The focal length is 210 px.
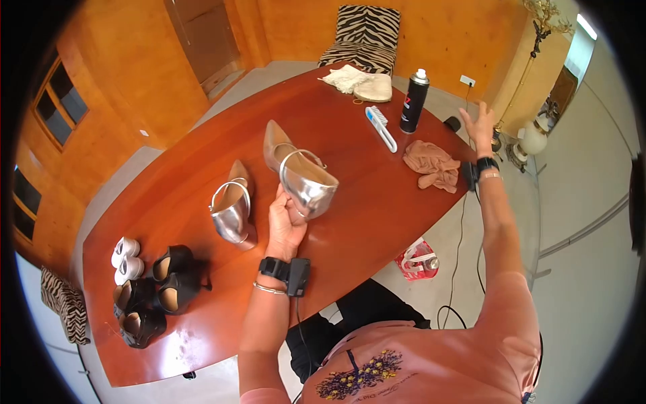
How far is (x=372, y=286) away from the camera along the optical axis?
2.038 feet

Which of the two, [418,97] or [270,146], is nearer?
[270,146]

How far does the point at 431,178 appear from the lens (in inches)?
17.70

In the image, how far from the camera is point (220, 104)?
183.8cm

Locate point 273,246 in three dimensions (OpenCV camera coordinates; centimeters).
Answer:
(-10.1, 7.7, 36.3)

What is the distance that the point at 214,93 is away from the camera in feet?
6.529

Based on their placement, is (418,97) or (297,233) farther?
(418,97)

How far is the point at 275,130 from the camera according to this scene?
411mm

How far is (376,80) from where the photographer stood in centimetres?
61.7

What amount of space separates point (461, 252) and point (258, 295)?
121.9cm

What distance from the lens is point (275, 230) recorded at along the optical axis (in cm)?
36.5

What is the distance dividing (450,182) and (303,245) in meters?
0.382

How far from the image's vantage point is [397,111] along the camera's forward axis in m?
0.603

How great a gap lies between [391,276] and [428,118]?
899 millimetres

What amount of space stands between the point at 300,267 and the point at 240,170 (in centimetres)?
28.9

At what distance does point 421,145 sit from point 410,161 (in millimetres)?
53

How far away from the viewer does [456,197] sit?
0.436 metres

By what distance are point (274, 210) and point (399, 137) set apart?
436mm

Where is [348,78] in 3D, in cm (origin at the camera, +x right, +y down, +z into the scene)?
(7.1, -45.1, 64.0)

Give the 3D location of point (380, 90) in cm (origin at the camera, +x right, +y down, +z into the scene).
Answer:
(17.1, -37.9, 60.0)
